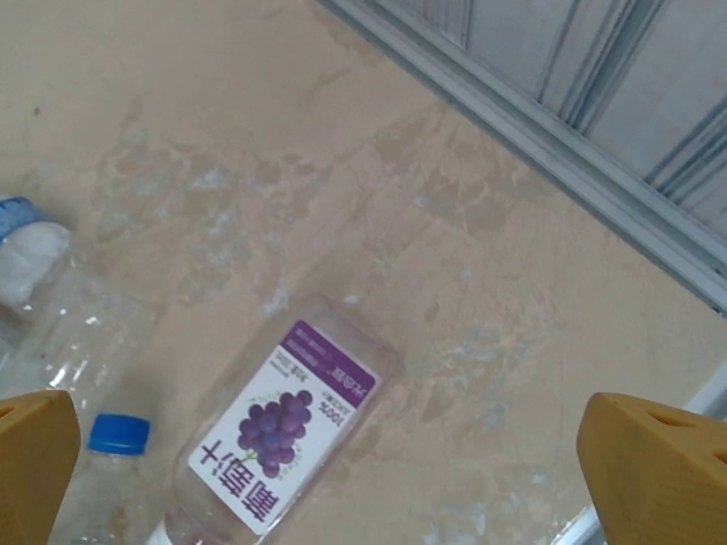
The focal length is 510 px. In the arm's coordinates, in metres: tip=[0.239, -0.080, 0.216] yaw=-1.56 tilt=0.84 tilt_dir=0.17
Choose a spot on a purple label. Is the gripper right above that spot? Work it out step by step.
Purple label: pixel (342, 375)
Going straight down, the gripper lands at: (394, 421)
Gap right in the picture ≈ -0.022 m
Gap up in the picture ≈ 0.022 m
Picture right, in the arm's axes = (cos(yaw), sin(yaw)) = (cos(-1.56), sin(-1.56)) = (0.011, -1.000)
Picture up, in the arm's axes = (-sin(yaw), cos(yaw)) = (1.000, 0.011)
Move = gap right · picture right + gap up · picture up = -0.022 · (0.011, -1.000) + 0.022 · (1.000, 0.011) = (0.022, 0.022) m
New position = tip + move = (0.239, -0.080) + (0.022, 0.022) = (0.261, -0.058) m
Length of the move = √(0.022² + 0.022²) = 0.031 m
Lined up (within 0.02 m)? 0.031 ≥ 0.02, so no
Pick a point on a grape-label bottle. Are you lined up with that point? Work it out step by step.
Grape-label bottle: pixel (303, 394)
Going straight down, the gripper lands at: (394, 421)
Gap right in the picture ≈ -0.043 m
Gap up in the picture ≈ 0.012 m
Picture right, in the arm's axes = (cos(yaw), sin(yaw)) = (cos(-1.56), sin(-1.56)) = (0.011, -1.000)
Picture up, in the arm's axes = (-sin(yaw), cos(yaw)) = (1.000, 0.011)
Move = gap right · picture right + gap up · picture up = -0.043 · (0.011, -1.000) + 0.012 · (1.000, 0.011) = (0.012, 0.043) m
New position = tip + move = (0.239, -0.080) + (0.012, 0.043) = (0.251, -0.037) m
Length of the move = √(0.012² + 0.043²) = 0.045 m
Lined up (within 0.02 m)? 0.045 ≥ 0.02, so no
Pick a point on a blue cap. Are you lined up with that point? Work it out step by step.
Blue cap: pixel (119, 435)
Going straight down, the gripper lands at: (394, 421)
Gap right in the picture ≈ -0.143 m
Gap up in the picture ≈ -0.007 m
Picture right, in the arm's axes = (cos(yaw), sin(yaw)) = (cos(-1.56), sin(-1.56)) = (0.011, -1.000)
Picture up, in the arm's axes = (-sin(yaw), cos(yaw)) = (1.000, 0.011)
Move = gap right · picture right + gap up · picture up = -0.143 · (0.011, -1.000) + (-0.007) · (1.000, 0.011) = (-0.009, 0.143) m
New position = tip + move = (0.239, -0.080) + (-0.009, 0.143) = (0.230, 0.063) m
Length of the move = √((-0.009)² + 0.143²) = 0.143 m
Lined up (within 0.02 m)? 0.143 ≥ 0.02, so no
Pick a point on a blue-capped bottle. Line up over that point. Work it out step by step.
Blue-capped bottle: pixel (3, 243)
Going straight down, the gripper lands at: (394, 421)
Gap right in the picture ≈ -0.234 m
Gap up in the picture ≈ 0.103 m
Picture right, in the arm's axes = (cos(yaw), sin(yaw)) = (cos(-1.56), sin(-1.56)) = (0.011, -1.000)
Picture up, in the arm's axes = (-sin(yaw), cos(yaw)) = (1.000, 0.011)
Move = gap right · picture right + gap up · picture up = -0.234 · (0.011, -1.000) + 0.103 · (1.000, 0.011) = (0.100, 0.235) m
New position = tip + move = (0.239, -0.080) + (0.100, 0.235) = (0.339, 0.155) m
Length of the move = √(0.100² + 0.235²) = 0.255 m
Already lined up (within 0.02 m)? 0.255 ≥ 0.02, so no
